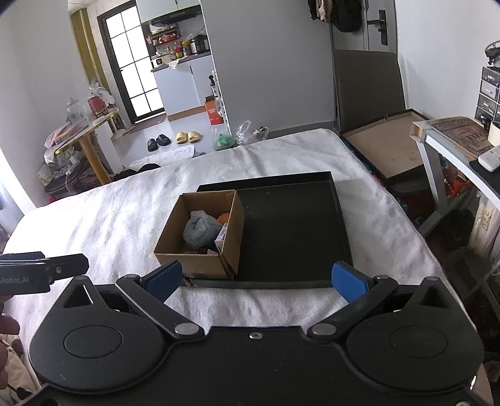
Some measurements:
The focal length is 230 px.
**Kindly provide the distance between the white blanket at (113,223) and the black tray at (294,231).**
That's roughly 61.8cm.

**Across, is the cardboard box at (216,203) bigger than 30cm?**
No.

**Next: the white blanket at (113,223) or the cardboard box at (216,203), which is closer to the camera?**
The cardboard box, I think.

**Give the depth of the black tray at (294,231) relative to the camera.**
It's 55.0cm away.

